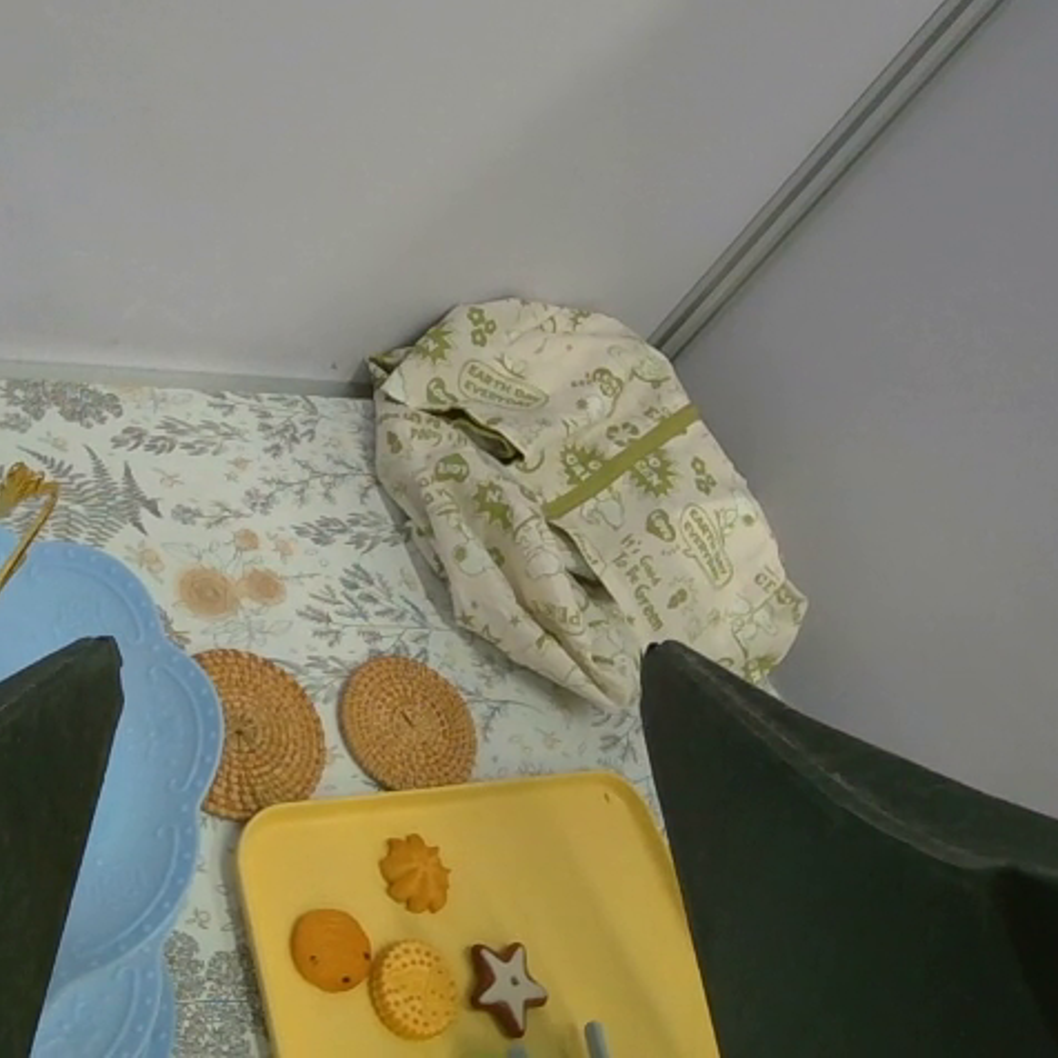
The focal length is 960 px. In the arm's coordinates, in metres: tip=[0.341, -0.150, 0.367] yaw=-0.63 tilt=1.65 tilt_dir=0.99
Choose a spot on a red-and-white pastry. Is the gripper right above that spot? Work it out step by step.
Red-and-white pastry: pixel (505, 992)
Spot straight below the gripper: (121, 966)
Gap right in the picture ≈ 0.251 m
Gap up in the picture ≈ 0.100 m, ignoring height (the point only appears below the landing spot because of the viewpoint)
Picture right, in the arm's axes = (cos(yaw), sin(yaw)) = (cos(-0.63), sin(-0.63)) = (0.808, -0.589)
Picture up, in the arm's axes = (-sin(yaw), cos(yaw)) = (0.589, 0.808)
Move = gap right × picture right + gap up × picture up = 0.251 × (0.808, -0.589) + 0.100 × (0.589, 0.808) = (0.262, -0.067) m
New position = tip + move = (0.341, -0.150) + (0.262, -0.067) = (0.603, -0.217) m
Length of the move = √(0.262² + (-0.067)²) = 0.270 m
Lined up (within 0.02 m)? 0.270 ≥ 0.02, so no
